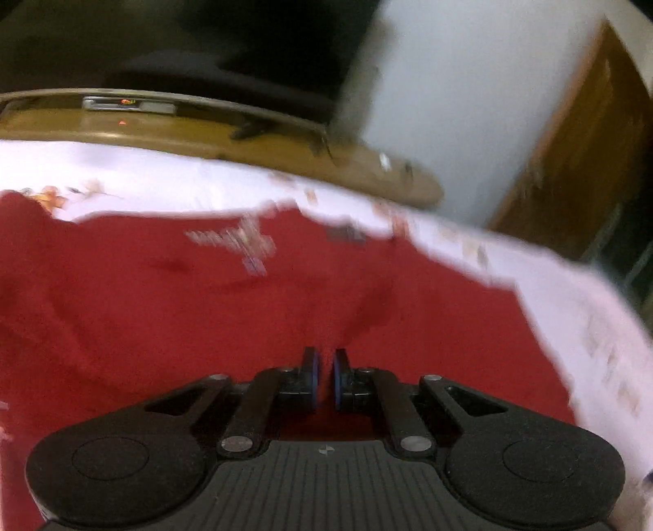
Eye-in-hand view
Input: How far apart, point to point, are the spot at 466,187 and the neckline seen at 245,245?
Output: Somewhere around 1253 millimeters.
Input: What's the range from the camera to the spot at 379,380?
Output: 99 millimeters from the camera.
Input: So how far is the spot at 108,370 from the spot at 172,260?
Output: About 84 millimeters, straight-line.
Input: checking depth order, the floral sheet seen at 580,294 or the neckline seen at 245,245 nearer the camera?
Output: The neckline is closer to the camera.
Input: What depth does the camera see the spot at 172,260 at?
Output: Looks like 171 millimeters.
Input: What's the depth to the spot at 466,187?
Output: Close to 1200 millimeters.
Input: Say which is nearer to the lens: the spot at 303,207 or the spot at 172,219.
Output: The closer one is the spot at 172,219.
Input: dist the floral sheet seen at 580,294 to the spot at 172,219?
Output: approx 774 millimeters
